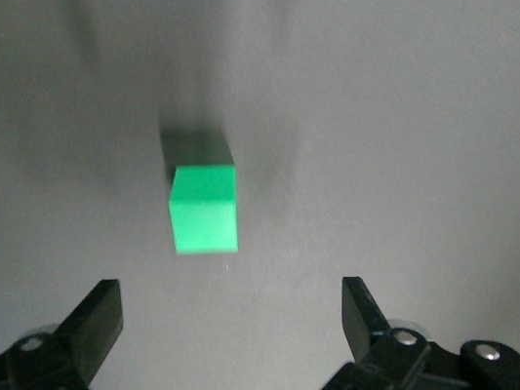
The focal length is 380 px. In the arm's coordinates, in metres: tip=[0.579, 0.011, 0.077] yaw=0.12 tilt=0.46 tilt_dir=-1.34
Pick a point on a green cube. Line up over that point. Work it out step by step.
Green cube: pixel (202, 200)
Going straight down, the gripper lands at: (232, 229)
Gap right in the image ≈ -0.014 m
Gap up in the image ≈ 0.018 m
Image right, in the arm's axes = (cos(yaw), sin(yaw)) = (cos(0.12), sin(0.12)) = (0.993, 0.120)
Image up, in the arm's axes = (-sin(yaw), cos(yaw)) = (-0.120, 0.993)
Move = gap right × image right + gap up × image up = -0.014 × (0.993, 0.120) + 0.018 × (-0.120, 0.993) = (-0.016, 0.016) m
Goal = tip + move = (0.579, 0.011) + (-0.016, 0.016) = (0.563, 0.027) m
Length of the move = √((-0.016)² + 0.016²) = 0.023 m
Lined up to begin with (within 0.02 m)? 0.023 ≥ 0.02, so no
